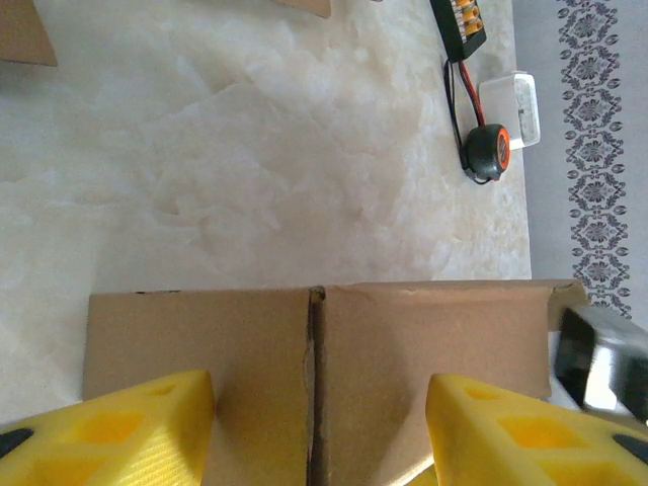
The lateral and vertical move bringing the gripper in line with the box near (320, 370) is 0.0 centimeters to the left and 1.5 centimeters up.
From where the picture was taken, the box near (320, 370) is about 7.9 centimeters away.
